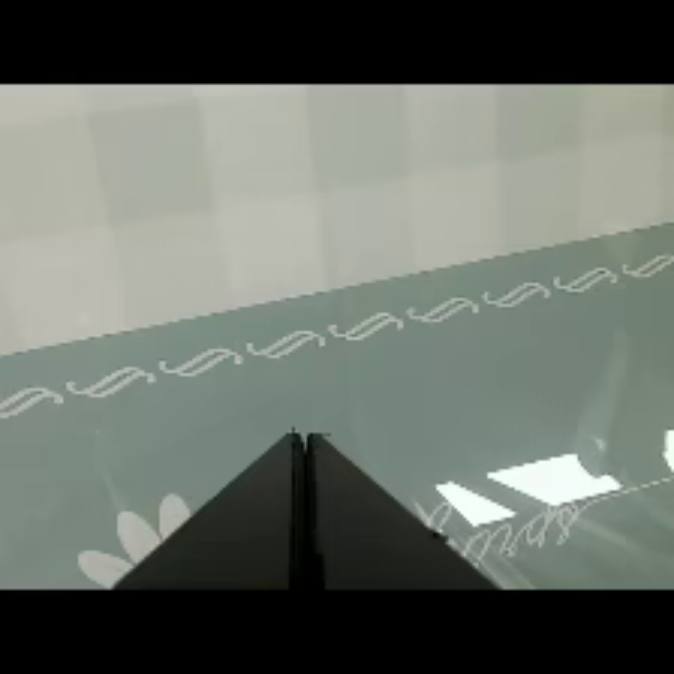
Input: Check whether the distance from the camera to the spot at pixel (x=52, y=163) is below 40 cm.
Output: yes
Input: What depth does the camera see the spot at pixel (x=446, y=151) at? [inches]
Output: 11 in
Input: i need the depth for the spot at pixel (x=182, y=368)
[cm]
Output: 28 cm
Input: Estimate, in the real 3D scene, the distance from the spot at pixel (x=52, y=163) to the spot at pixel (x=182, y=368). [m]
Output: 0.09 m
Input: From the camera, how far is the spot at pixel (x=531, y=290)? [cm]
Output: 31 cm
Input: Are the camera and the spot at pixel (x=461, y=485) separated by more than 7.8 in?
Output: yes
